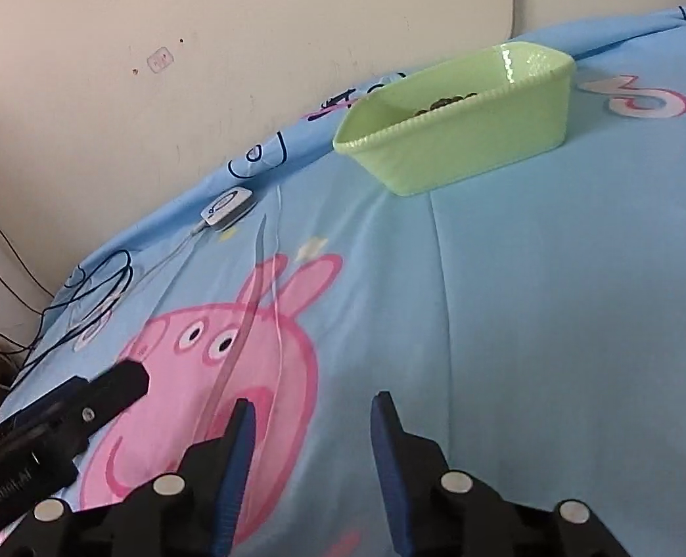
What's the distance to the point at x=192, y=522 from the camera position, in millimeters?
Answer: Estimated at 64 mm.
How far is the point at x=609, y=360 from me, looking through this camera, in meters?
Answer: Approximately 0.110 m.
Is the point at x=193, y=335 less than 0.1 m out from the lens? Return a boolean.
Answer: False
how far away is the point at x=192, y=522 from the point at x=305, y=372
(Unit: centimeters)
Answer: My estimate is 11.7 cm.
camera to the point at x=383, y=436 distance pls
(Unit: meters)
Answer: Depth: 0.097 m.
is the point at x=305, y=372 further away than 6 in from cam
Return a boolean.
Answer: True
